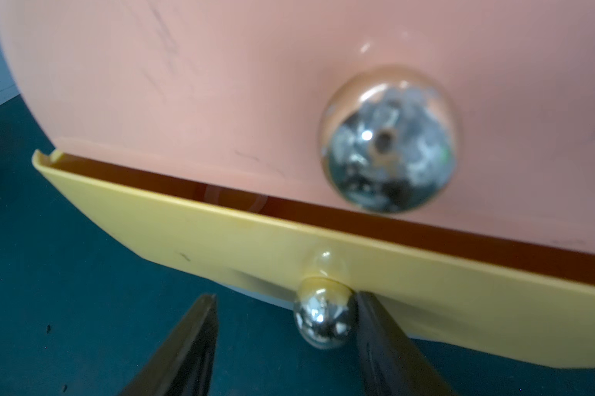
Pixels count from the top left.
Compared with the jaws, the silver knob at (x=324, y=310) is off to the right.
